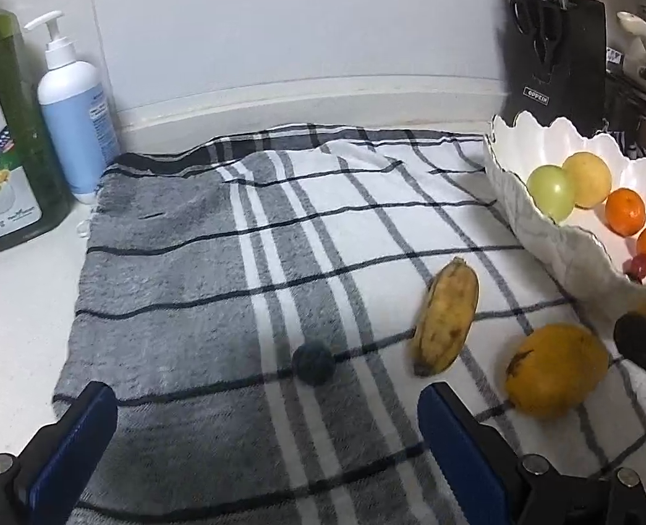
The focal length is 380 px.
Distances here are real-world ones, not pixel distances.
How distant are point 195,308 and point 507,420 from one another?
19.2 cm

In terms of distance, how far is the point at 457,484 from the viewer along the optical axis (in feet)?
0.27

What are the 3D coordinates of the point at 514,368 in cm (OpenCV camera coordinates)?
(9.6, 5.0, 16.6)

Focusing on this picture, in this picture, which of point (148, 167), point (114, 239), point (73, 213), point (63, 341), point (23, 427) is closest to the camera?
point (23, 427)

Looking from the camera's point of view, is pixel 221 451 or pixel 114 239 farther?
pixel 114 239

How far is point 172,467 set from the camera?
0.481 feet

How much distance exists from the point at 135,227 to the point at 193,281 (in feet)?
0.24

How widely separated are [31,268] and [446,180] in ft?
1.26

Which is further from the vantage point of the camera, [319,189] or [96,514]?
[319,189]

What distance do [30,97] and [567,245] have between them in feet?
1.33

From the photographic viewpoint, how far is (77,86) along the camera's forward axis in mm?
242

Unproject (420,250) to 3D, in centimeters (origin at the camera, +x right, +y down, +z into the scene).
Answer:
(7.2, -0.9, 27.2)

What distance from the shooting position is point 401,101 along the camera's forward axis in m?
0.44

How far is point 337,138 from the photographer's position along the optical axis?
39.2 centimetres

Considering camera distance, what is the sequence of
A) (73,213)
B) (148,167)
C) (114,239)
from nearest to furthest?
(114,239) → (73,213) → (148,167)

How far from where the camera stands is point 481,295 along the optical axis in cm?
24.1

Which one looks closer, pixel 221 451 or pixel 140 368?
pixel 221 451

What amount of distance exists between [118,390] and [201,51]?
0.33 m

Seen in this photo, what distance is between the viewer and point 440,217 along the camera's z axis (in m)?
0.31

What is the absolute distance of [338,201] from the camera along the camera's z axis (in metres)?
0.31

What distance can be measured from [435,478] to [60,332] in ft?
0.78

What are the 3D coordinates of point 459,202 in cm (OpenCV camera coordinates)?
(12.3, -5.4, 32.4)

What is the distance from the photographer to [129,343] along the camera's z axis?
19.4 centimetres
